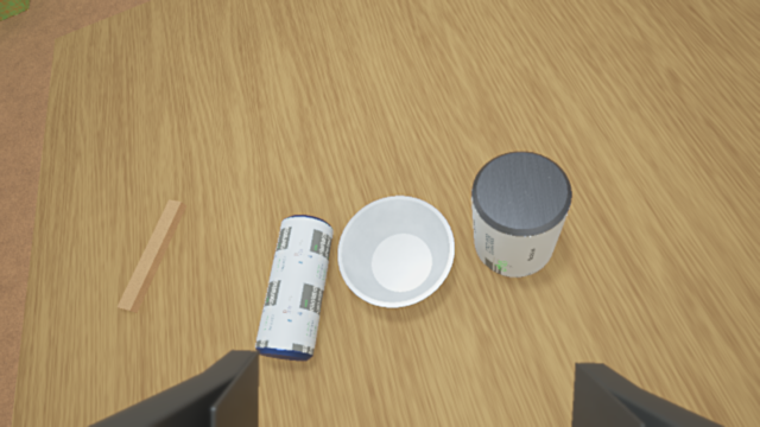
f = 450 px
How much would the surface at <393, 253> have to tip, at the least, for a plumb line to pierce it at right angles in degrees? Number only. 0
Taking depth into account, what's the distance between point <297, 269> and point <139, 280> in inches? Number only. 8.2
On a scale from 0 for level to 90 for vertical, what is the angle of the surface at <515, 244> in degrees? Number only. 90
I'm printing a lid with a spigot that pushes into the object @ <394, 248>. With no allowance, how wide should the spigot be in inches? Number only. 4.0
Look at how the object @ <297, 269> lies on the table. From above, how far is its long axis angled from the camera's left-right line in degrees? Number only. 84
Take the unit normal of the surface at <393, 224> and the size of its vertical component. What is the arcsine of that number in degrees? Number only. 35
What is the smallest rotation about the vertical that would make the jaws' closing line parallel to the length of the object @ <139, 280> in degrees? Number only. 77
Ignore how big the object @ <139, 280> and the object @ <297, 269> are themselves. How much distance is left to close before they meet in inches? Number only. 6.0
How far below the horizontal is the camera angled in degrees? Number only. 62
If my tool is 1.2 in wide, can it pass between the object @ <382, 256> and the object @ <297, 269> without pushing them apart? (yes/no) no
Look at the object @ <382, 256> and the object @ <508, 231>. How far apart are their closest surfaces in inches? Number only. 0.8
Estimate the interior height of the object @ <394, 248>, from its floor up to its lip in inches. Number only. 1.5
